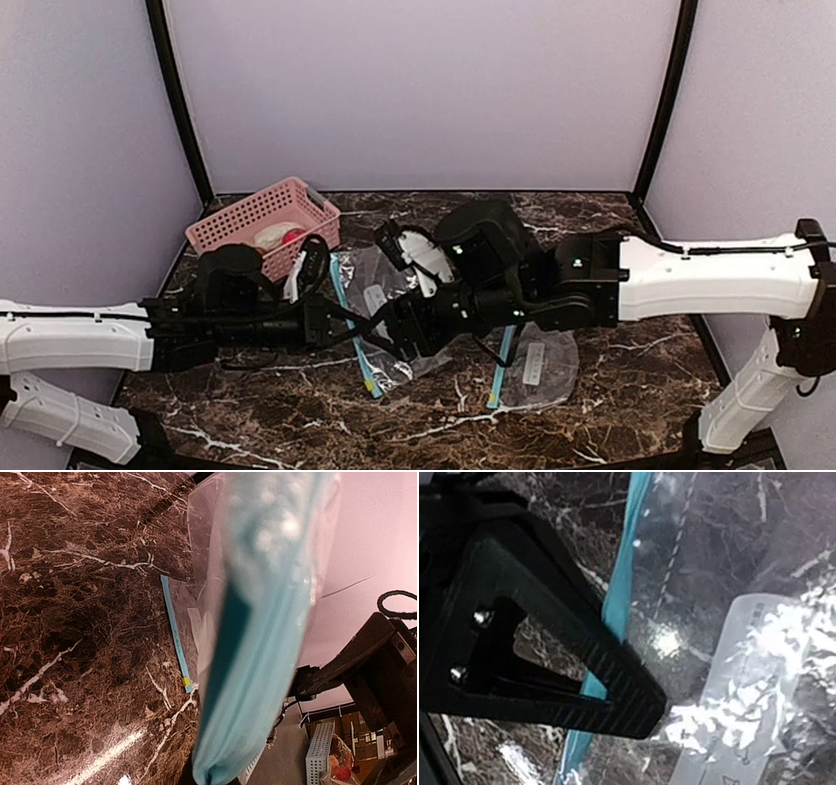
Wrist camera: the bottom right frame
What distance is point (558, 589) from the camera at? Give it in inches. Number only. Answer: 5.2
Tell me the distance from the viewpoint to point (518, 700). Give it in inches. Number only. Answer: 5.7
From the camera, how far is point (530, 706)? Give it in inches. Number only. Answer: 5.7
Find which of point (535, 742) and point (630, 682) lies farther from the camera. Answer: point (535, 742)
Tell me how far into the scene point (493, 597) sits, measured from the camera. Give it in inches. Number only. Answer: 5.1
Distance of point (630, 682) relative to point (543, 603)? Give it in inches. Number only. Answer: 1.4
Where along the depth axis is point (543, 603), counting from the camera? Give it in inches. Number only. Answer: 5.2
